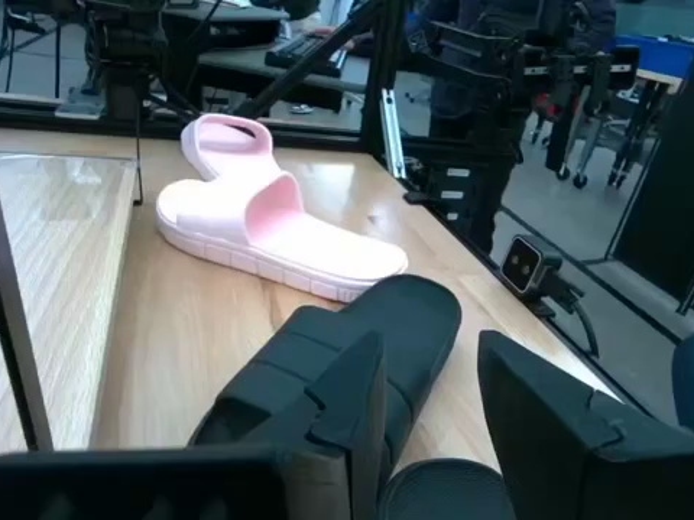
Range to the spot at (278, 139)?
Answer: 29.9 inches.
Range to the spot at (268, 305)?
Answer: 15.0 inches.
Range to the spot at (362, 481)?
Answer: 2.8 inches.
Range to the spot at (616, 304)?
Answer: 90.9 inches.
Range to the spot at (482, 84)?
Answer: 32.8 inches.
